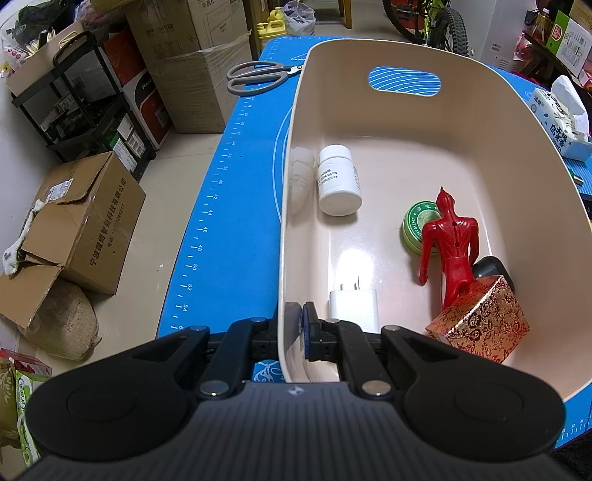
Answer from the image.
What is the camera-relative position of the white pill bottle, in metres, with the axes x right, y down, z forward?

(0.036, -0.051, 0.230)

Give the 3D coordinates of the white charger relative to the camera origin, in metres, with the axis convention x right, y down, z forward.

(0.041, 0.046, 0.193)

